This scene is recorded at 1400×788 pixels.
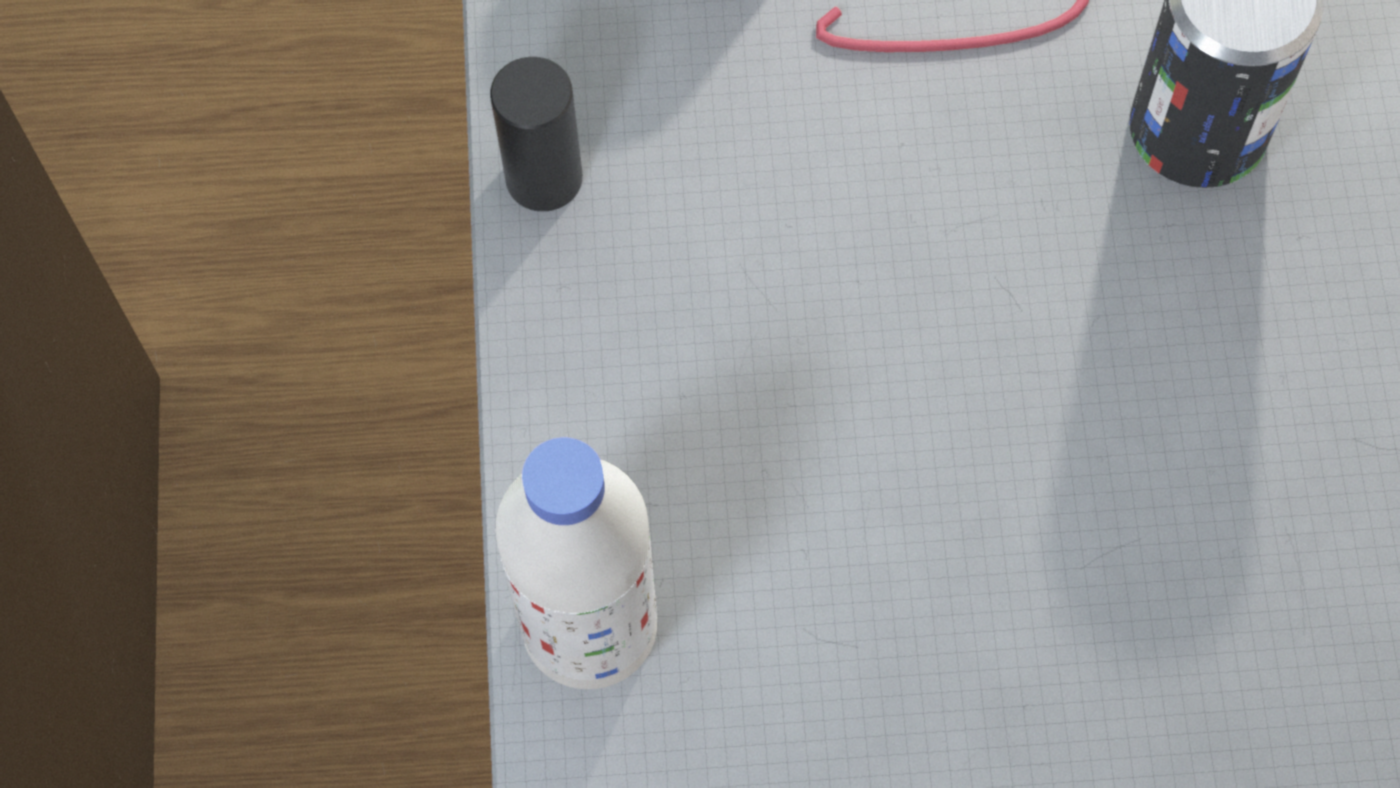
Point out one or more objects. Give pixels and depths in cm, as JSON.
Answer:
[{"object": "bottle", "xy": [578, 565], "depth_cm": 92.7}]

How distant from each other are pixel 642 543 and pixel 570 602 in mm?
36

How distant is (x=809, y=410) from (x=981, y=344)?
0.085 meters

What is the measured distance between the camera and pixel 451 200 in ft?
7.136

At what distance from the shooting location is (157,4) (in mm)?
2256

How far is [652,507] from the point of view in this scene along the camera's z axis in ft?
3.572

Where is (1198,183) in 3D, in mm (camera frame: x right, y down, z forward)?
(232, -98, 1138)

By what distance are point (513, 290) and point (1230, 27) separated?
342mm

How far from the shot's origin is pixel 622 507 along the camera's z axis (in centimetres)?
93.2

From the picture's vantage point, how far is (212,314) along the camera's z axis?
84.06 inches

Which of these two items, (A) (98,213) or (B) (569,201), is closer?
(B) (569,201)

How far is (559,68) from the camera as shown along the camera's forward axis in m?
1.081

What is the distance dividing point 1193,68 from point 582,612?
0.358 metres

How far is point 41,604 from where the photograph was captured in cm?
166.4

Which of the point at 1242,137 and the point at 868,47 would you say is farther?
the point at 868,47

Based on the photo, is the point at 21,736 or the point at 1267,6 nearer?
the point at 1267,6

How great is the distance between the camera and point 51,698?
5.491 ft

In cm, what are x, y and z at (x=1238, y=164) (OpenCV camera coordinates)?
(24.8, -10.5, 112.5)
